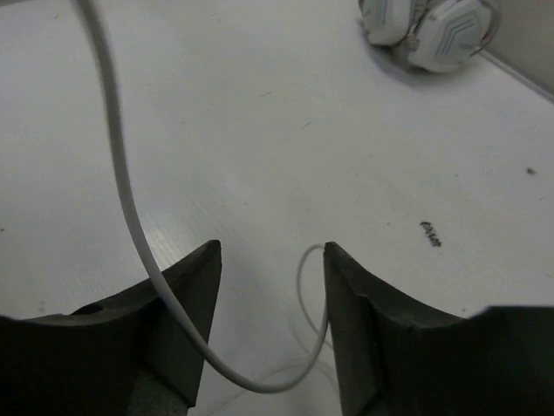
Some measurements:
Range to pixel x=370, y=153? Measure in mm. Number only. 371
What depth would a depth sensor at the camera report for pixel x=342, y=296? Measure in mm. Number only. 97
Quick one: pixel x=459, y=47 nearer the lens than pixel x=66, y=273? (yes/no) No.
